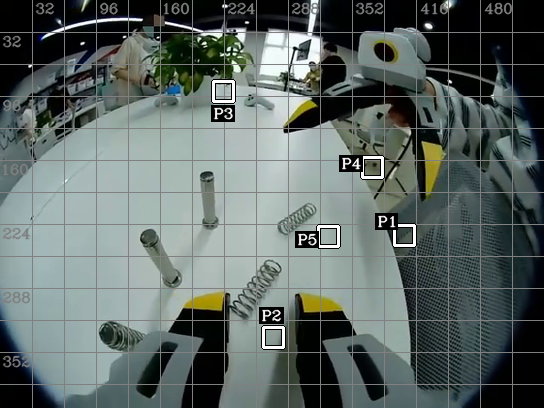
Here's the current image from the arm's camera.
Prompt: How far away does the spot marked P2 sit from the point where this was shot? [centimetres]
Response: 10.8 centimeters

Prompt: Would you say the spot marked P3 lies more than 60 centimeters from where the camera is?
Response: yes

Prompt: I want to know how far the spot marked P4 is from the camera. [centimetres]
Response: 240.3 centimeters

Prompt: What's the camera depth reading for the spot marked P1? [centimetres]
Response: 20.9 centimeters

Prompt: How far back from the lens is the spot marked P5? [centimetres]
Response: 18.9 centimeters

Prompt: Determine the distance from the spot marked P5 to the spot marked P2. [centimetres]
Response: 12.1 centimeters

